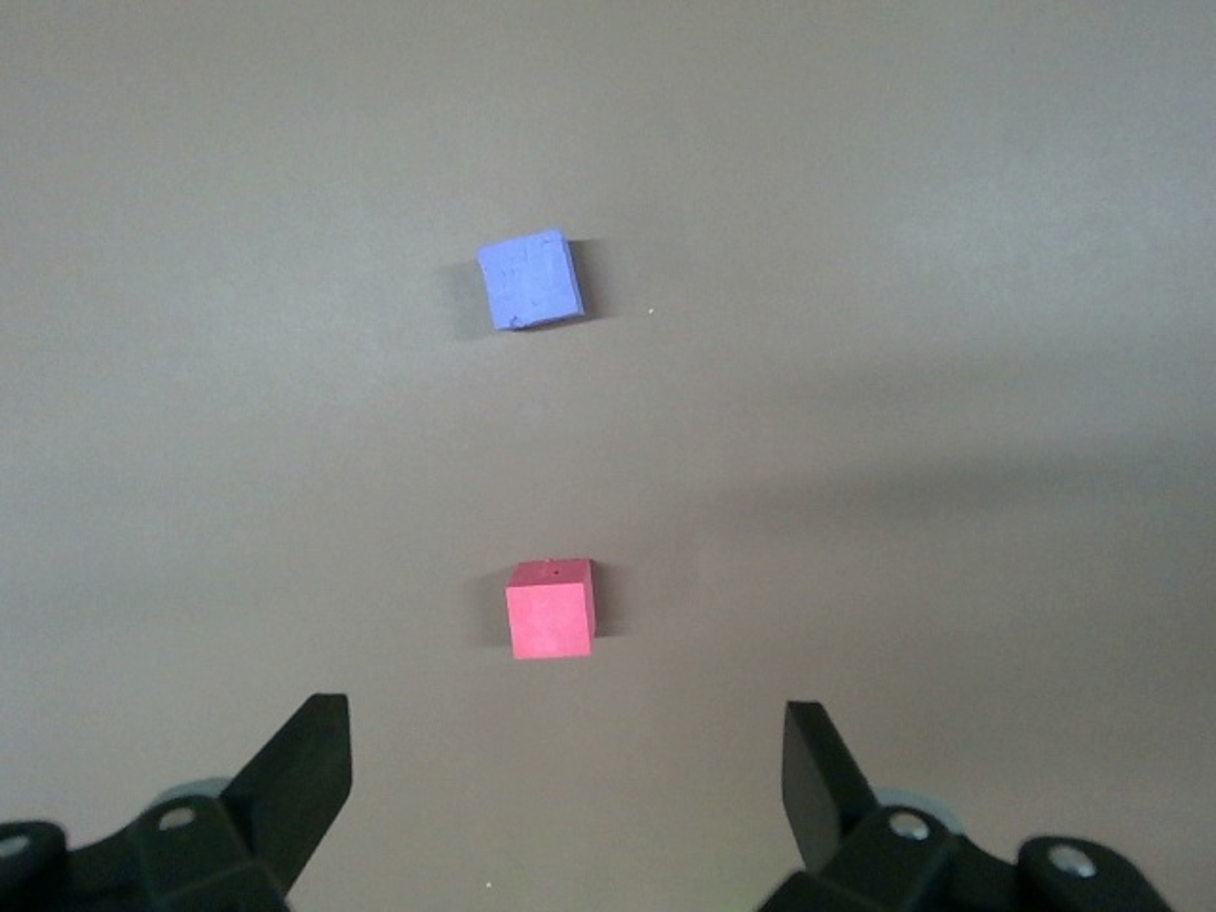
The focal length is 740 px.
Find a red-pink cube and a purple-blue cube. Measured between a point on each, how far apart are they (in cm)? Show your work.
Red-pink cube: pixel (551, 610), depth ≈ 55.8 cm
Purple-blue cube: pixel (529, 284), depth ≈ 51.7 cm
Offset in the image plane ≈ 23.8 cm
Depth offset = 55.8 - 51.7 = 4.1 cm
Total distance = √(offset in the image plane² + depth offset²) = √(23.8² + 4.1²) = 24.2 cm
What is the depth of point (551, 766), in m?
0.64
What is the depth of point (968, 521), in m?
0.59
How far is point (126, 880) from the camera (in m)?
0.10
